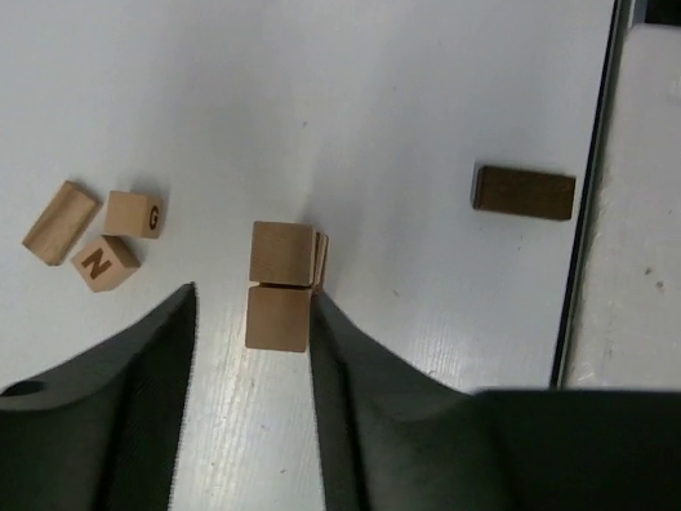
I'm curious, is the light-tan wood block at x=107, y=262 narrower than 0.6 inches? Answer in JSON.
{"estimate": false}
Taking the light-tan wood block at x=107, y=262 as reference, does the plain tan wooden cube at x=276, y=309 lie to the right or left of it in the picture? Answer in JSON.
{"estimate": "right"}
